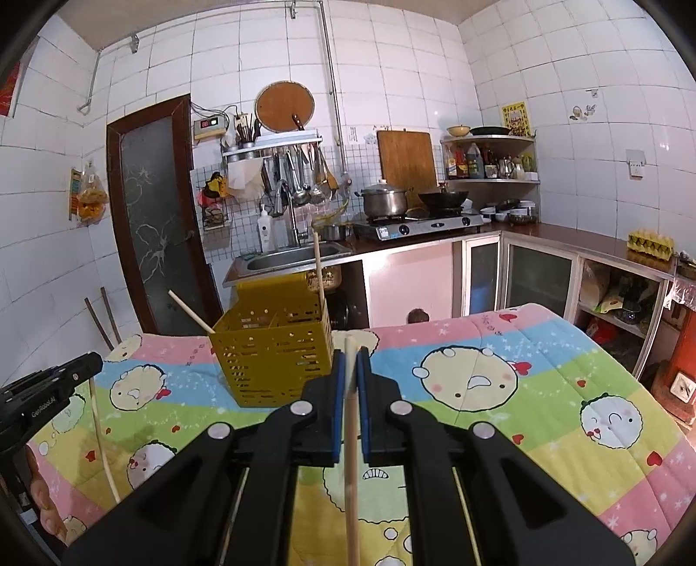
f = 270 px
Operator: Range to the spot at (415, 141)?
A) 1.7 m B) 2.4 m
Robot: A) 1.7 m
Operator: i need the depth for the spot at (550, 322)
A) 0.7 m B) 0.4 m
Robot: B) 0.4 m
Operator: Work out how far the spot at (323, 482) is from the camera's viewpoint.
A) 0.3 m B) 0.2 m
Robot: B) 0.2 m
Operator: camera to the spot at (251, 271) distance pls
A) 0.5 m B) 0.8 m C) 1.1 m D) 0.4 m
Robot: C) 1.1 m
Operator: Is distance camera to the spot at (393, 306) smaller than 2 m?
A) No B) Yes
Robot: B) Yes
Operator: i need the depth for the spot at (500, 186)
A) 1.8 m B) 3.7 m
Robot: A) 1.8 m
